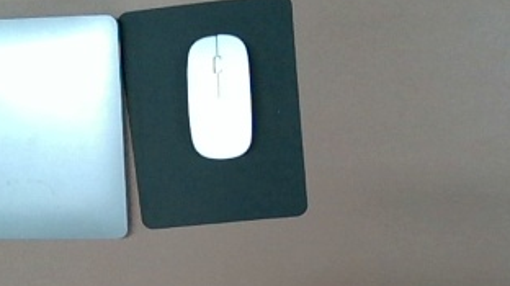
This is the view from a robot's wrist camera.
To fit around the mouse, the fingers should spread 5.8 centimetres.
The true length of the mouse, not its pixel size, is 11.4 centimetres.
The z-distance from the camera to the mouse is 58.6 centimetres.
